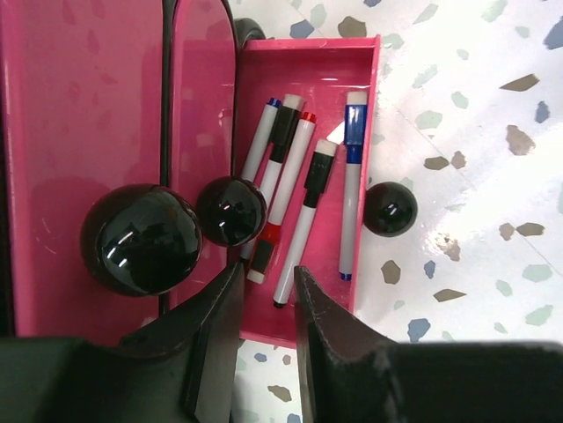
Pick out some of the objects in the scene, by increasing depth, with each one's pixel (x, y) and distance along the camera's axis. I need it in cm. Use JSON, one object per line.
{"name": "pink drawer cabinet", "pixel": [89, 90], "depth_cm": 8.4}
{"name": "blue dry-erase marker", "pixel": [355, 111], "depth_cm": 18.9}
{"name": "white eraser", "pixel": [354, 98], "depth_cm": 19.1}
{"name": "white eraser", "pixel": [295, 101], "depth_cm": 20.1}
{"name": "white eraser", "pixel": [324, 146], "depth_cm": 20.1}
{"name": "blue dry-erase marker", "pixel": [259, 144], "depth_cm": 21.2}
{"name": "white eraser", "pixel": [253, 276], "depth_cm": 22.3}

